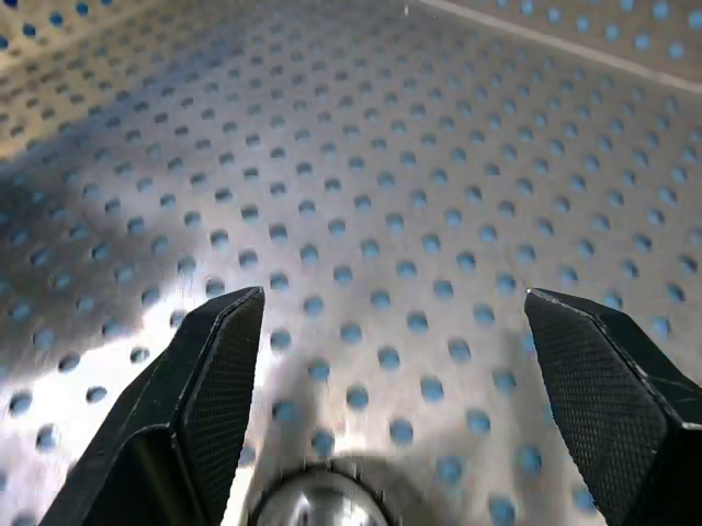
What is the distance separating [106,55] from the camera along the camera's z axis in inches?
8.95

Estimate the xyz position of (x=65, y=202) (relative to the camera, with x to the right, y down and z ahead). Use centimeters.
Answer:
(-10.9, -2.5, 16.8)

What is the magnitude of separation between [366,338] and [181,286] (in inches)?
2.54

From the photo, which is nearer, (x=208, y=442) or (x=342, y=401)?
(x=208, y=442)

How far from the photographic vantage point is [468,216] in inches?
6.33

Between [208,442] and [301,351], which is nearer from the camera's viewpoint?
[208,442]

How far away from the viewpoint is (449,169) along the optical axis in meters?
0.175

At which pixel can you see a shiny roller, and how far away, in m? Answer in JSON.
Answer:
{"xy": [317, 502], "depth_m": 0.107}

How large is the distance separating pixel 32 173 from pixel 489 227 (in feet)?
0.605

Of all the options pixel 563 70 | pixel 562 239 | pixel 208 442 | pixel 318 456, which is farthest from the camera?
pixel 563 70

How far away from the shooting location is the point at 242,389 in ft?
0.267

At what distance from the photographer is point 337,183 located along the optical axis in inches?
6.75

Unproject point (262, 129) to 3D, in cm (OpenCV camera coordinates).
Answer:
(-3.6, -6.0, 19.2)

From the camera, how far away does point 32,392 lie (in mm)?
125

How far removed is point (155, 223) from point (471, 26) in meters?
0.195

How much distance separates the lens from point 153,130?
0.192 meters

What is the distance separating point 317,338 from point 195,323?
6.0cm

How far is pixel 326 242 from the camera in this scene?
0.155m
